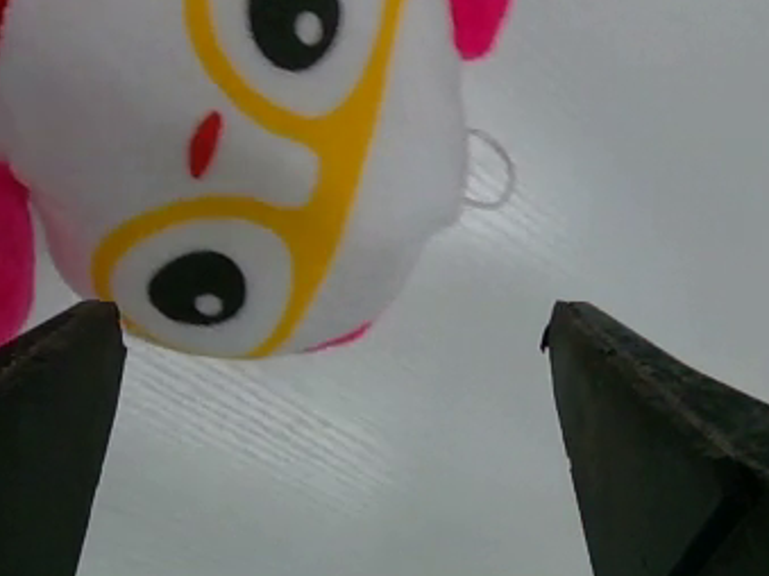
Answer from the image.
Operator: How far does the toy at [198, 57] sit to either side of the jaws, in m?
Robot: Best guess: 0.027 metres to the left.
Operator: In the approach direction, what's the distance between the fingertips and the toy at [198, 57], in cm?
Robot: 5.2 centimetres more.
